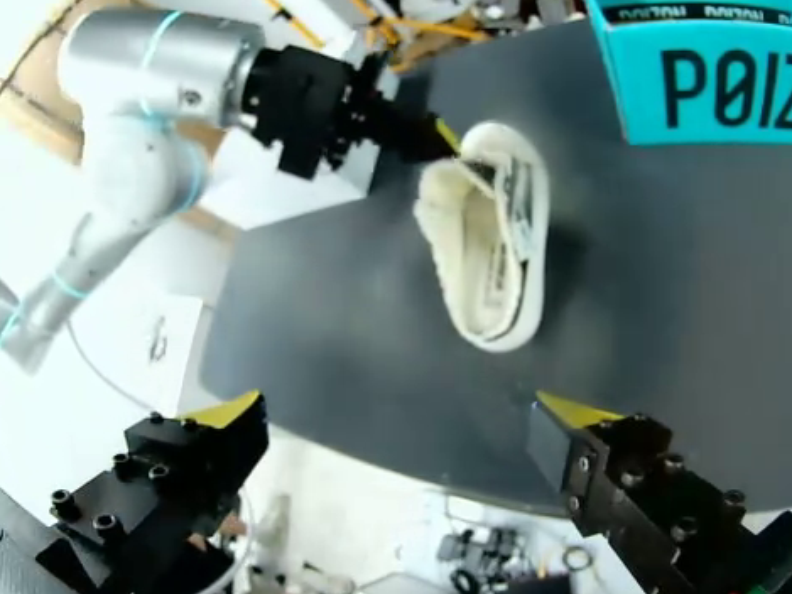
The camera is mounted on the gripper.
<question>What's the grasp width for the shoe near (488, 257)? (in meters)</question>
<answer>0.117 m</answer>
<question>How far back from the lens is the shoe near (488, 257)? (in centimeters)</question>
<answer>34.2 cm</answer>
